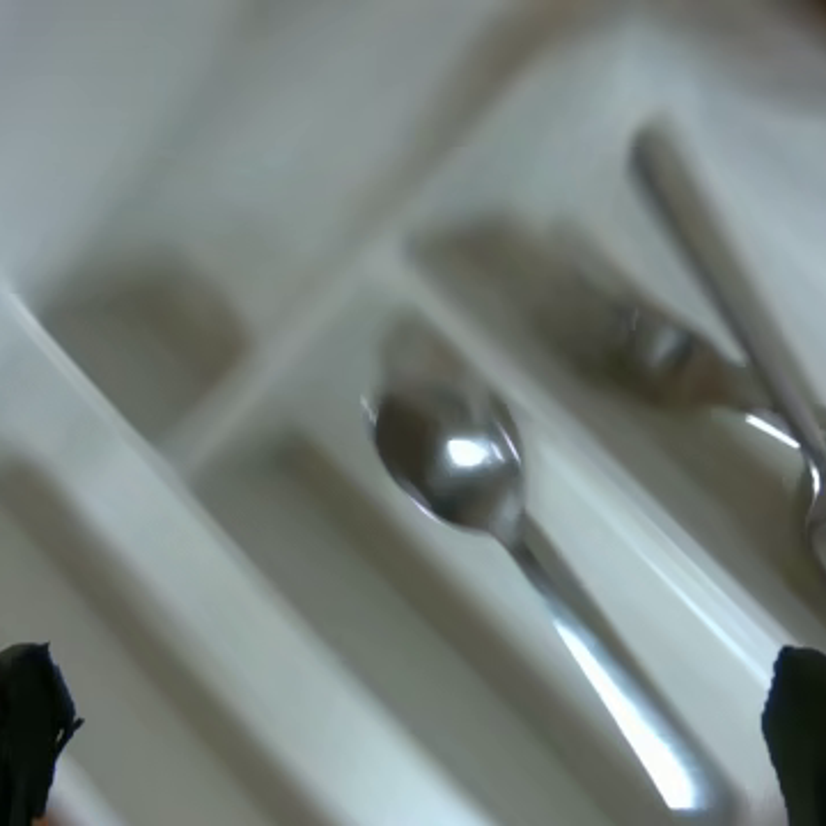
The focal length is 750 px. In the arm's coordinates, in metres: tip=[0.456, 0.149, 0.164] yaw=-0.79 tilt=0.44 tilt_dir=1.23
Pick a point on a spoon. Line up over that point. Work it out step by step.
Spoon: pixel (448, 448)
Spot straight below the gripper: (502, 504)
Offset right in the image ≈ -0.016 m
Offset up in the image ≈ 0.018 m
Image right, in the arm's axes = (cos(yaw), sin(yaw)) = (cos(-0.79), sin(-0.79)) = (0.704, -0.710)
Image up, in the arm's axes = (-sin(yaw), cos(yaw)) = (0.710, 0.704)
Move = offset right × image right + offset up × image up = -0.016 × (0.704, -0.710) + 0.018 × (0.710, 0.704) = (0.002, 0.024) m
New position = tip + move = (0.456, 0.149) + (0.002, 0.024) = (0.458, 0.173) m
Distance to move = √(0.002² + 0.024²) = 0.024 m
Lined up to begin with (within 0.02 m)? 0.024 ≥ 0.02, so no
